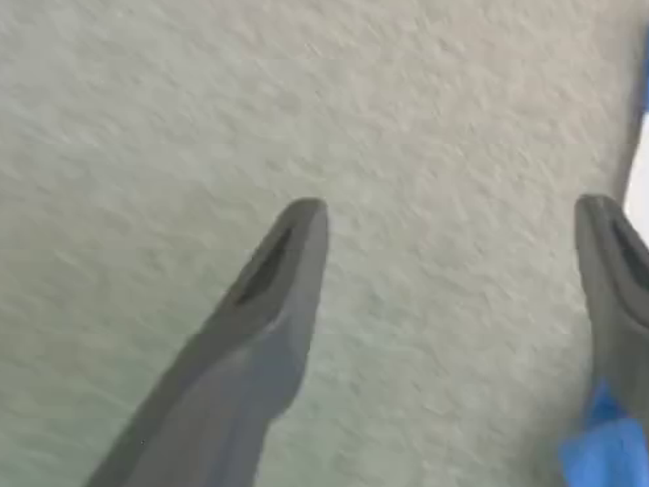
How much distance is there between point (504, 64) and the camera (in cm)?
16.3

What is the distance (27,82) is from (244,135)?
44 mm

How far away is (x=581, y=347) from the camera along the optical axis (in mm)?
159

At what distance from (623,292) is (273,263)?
52 millimetres

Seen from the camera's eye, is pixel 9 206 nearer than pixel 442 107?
Yes

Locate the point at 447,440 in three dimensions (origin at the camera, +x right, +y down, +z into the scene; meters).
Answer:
(0.028, 0.045, 0.151)

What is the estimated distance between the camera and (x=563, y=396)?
0.516ft

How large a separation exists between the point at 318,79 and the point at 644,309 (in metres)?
0.094

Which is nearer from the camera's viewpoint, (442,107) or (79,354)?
(79,354)

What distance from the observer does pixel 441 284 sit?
15.3cm

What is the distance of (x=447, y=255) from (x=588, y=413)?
53 millimetres

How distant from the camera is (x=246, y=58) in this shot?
0.484 ft

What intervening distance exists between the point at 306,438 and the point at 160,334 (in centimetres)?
3.8

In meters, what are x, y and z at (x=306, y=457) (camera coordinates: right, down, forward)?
(-0.004, 0.045, 0.144)

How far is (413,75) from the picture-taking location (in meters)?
0.156

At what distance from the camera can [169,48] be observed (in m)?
0.144

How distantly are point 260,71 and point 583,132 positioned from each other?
0.087 metres

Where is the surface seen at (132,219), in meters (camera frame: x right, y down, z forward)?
(-0.039, -0.005, 0.140)

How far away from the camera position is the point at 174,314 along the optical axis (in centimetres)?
14.0

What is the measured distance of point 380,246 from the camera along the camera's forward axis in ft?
0.493
